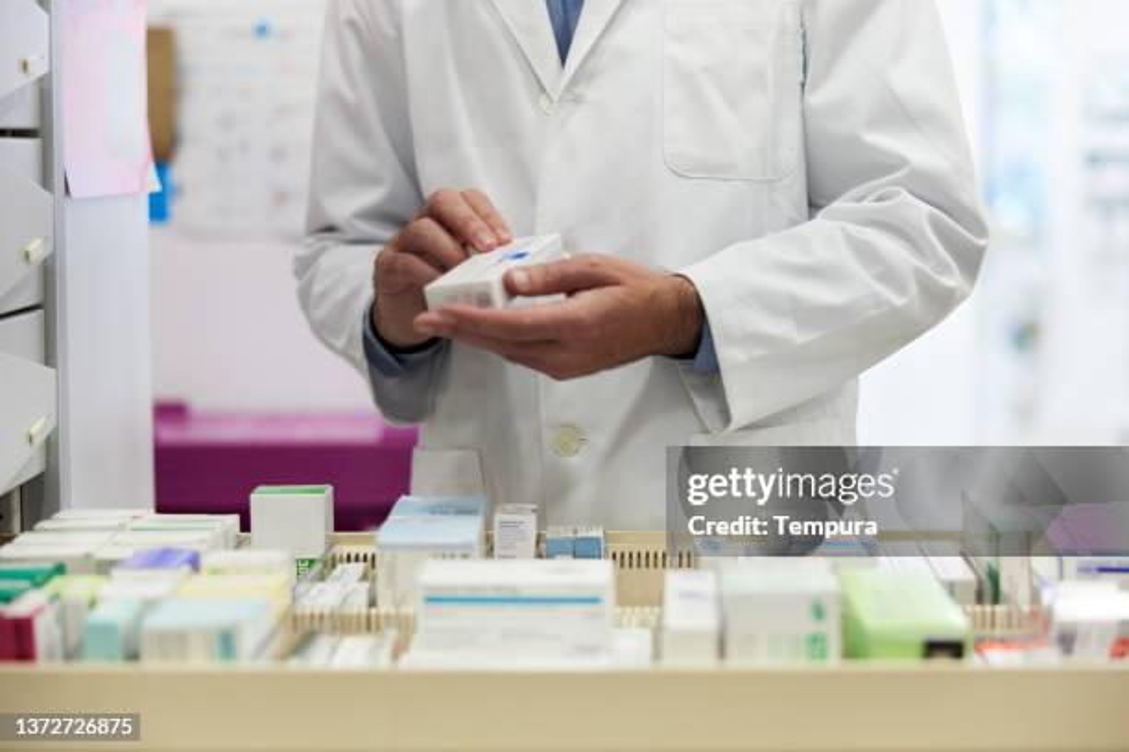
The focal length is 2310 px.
nearer of the green medicine box located at (901, 616) and the purple plastic bin:
the green medicine box
camera depth of the medicine box located at (517, 611):
4 ft
range to the white medicine box located at (491, 275):
5 ft
